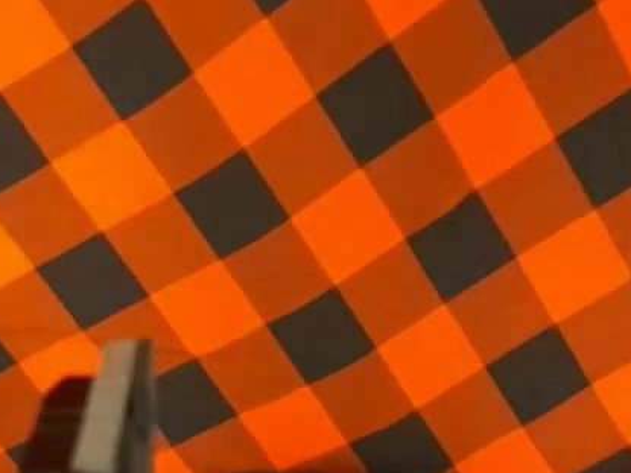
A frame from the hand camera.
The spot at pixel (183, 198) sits 52 cm from the camera.
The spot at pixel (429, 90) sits 49 cm from the camera.
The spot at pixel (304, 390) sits 56 cm from the camera.
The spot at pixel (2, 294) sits 54 cm from the camera.
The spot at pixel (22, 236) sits 53 cm from the camera.
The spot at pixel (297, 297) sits 54 cm from the camera.
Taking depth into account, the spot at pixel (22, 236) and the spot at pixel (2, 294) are 3 cm apart.
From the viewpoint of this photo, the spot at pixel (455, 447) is 57 cm away.
